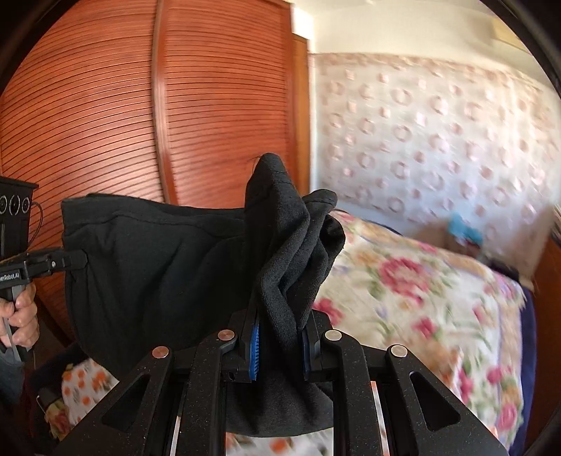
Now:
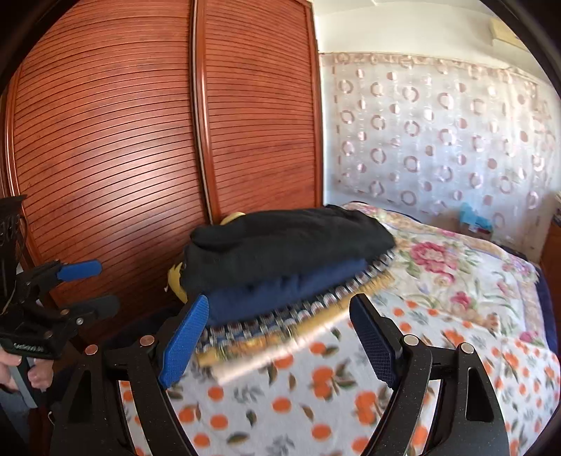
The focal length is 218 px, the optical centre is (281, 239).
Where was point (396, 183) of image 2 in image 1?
[383, 190]
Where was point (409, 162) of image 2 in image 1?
[397, 169]
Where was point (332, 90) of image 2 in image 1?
[322, 92]
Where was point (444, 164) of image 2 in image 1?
[434, 172]
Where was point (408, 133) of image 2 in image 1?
[397, 138]
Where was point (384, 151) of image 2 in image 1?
[372, 156]
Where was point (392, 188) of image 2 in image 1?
[379, 194]
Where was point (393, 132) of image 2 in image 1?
[382, 136]
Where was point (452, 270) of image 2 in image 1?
[422, 292]
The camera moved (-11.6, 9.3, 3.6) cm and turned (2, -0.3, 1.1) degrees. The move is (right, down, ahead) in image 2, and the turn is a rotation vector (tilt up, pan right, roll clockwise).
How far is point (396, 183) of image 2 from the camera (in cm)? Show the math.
In image 1: (383, 190)
Lens distortion: too large to triangulate
Estimated depth ≈ 160.6 cm
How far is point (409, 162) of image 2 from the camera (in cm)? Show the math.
In image 1: (397, 169)
Lens distortion: too large to triangulate
Estimated depth ≈ 145.3 cm
